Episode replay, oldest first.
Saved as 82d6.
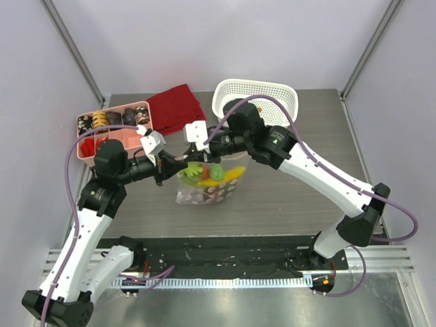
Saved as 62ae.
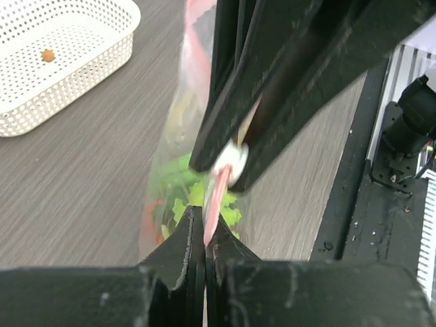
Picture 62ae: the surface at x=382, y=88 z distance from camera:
66.7 centimeters.
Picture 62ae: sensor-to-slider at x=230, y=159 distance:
10.8 centimeters.
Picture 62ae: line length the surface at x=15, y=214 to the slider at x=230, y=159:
44.4 centimeters.
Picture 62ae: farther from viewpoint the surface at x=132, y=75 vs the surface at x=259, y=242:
The surface at x=132, y=75.
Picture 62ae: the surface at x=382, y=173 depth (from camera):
53.1 centimeters.
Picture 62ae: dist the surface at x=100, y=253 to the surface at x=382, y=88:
62.1 centimeters.
